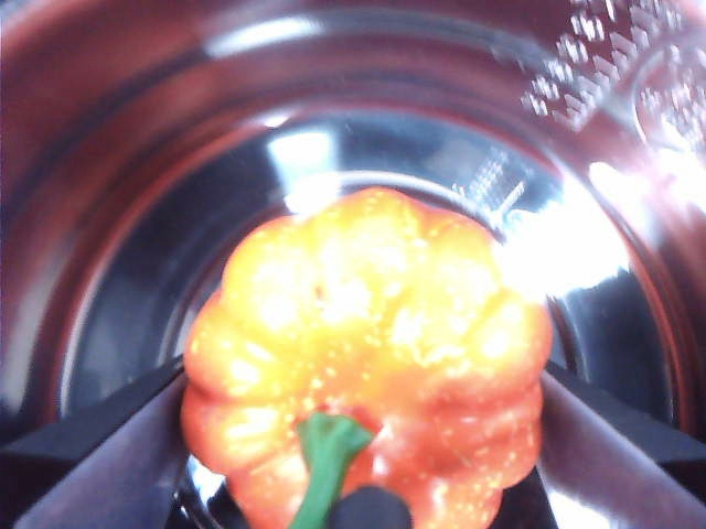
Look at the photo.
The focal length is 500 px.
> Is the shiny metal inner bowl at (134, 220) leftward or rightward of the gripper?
Left!
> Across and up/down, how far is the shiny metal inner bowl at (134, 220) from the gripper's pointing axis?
Go 0.071 metres to the left and 0.028 metres up.
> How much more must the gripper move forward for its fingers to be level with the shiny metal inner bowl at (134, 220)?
Approximately 0.035 metres.
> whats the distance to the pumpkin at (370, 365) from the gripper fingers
I estimate 0.035 metres.
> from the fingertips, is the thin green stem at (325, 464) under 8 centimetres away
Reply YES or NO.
YES.
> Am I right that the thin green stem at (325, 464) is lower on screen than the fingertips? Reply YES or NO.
YES.
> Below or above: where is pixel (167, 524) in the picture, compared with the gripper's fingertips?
In the picture, pixel (167, 524) is below the gripper's fingertips.
